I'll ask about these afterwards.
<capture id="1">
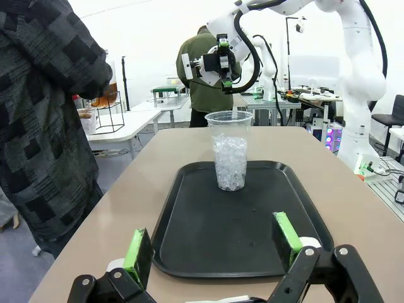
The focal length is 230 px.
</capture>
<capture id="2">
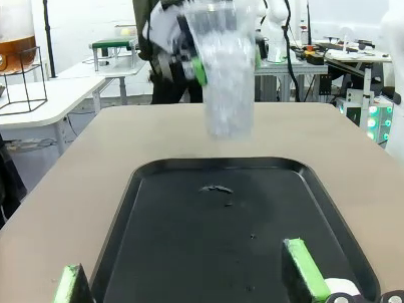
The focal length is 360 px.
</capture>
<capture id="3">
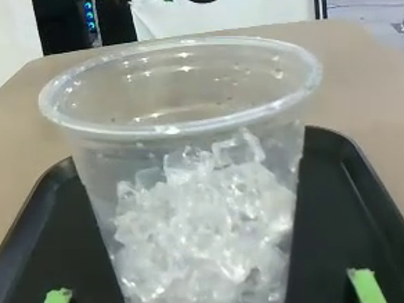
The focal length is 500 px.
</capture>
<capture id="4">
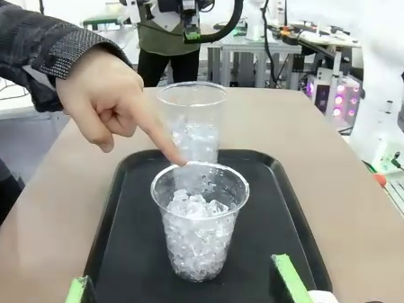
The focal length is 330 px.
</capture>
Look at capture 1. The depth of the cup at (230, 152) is 0.4 metres.
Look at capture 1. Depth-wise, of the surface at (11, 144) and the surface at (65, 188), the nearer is the surface at (11, 144).
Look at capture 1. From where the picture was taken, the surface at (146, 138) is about 3.3 metres away.
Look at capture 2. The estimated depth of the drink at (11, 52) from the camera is 0.9 metres.
